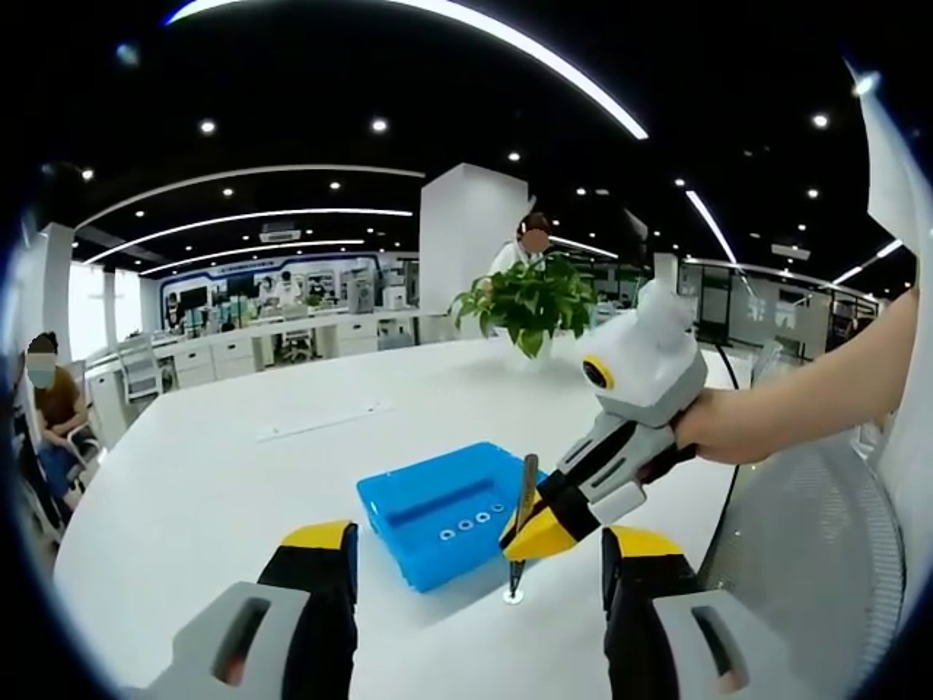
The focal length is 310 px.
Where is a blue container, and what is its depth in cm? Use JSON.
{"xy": [439, 511], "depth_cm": 30.8}
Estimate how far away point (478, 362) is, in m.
0.98
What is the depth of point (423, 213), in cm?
360.0
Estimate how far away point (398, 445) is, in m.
0.46
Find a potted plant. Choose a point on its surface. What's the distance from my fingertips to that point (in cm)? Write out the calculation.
Where the fingertips would meet: at (492, 522), depth: about 11.6 cm
Potted plant: at (540, 299), depth: about 73.3 cm
Forward = object depth - fingertip depth = 73.3 - 11.6 = 61.7 cm
Right of the fingertips: about 13.6 cm
Down from the fingertips: about -25.3 cm
Straight-line distance = sqrt(forward^2 + right^2 + down^2) = sqrt(61.7^2 + 13.6^2 + (-25.3)^2) = 68.1 cm
